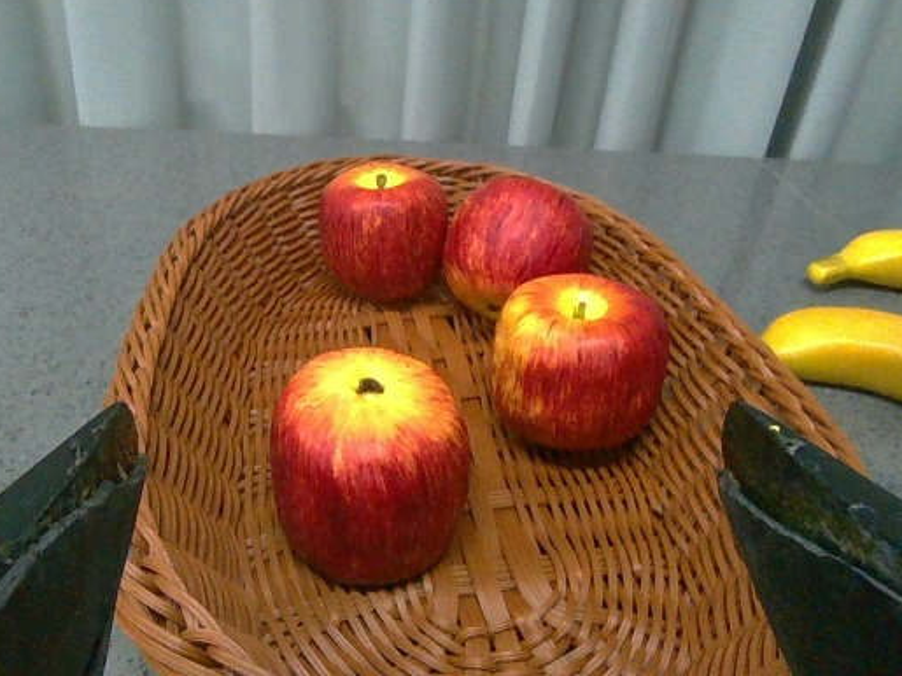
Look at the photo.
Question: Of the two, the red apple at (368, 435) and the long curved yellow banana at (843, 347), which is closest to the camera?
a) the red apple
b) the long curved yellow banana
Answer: a

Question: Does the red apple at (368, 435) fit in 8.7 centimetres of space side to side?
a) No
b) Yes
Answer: b

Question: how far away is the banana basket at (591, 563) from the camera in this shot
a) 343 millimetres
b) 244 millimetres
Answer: b

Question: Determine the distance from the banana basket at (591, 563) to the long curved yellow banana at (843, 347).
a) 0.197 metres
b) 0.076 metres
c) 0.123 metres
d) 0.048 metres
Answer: a

